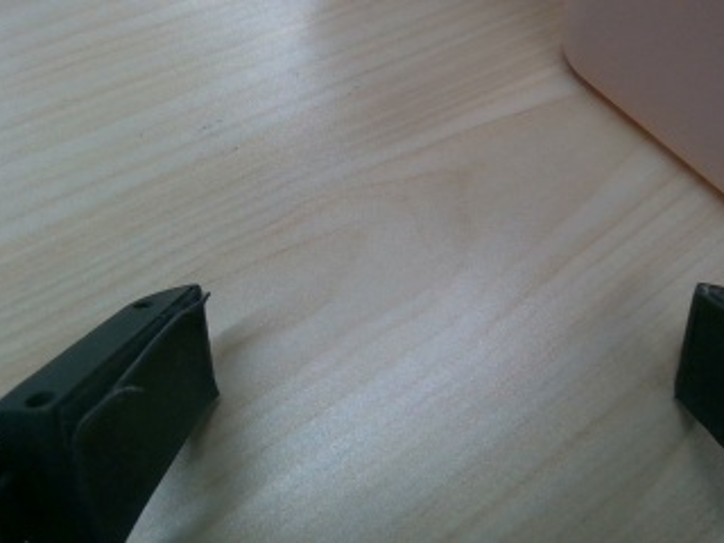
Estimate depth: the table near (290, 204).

4.7 inches

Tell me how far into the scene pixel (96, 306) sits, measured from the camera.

4.3 inches

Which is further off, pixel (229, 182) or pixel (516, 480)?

pixel (229, 182)

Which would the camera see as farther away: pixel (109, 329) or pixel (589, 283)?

pixel (589, 283)

